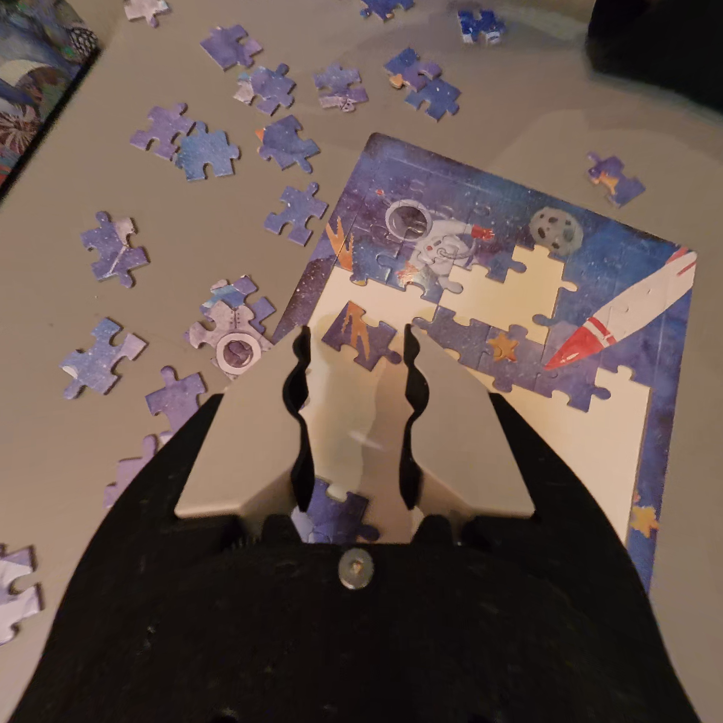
1. Of point (x=332, y=380) and point (x=538, y=511), which is a longer way from the camera? Reply in plain English.
Point (x=332, y=380), by depth.
2. Of point (x=288, y=702) and point (x=135, y=415), which is a longer way from the camera? Reply in plain English.
Point (x=135, y=415), by depth.
3. Of point (x=547, y=598) and point (x=470, y=40), which is a longer way from the camera? Reply in plain English.
Point (x=470, y=40), by depth.
